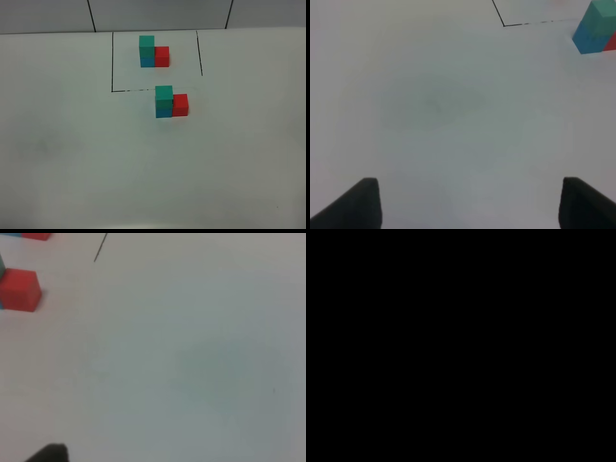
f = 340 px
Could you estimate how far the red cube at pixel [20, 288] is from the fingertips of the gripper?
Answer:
About 41.9 cm straight-line.
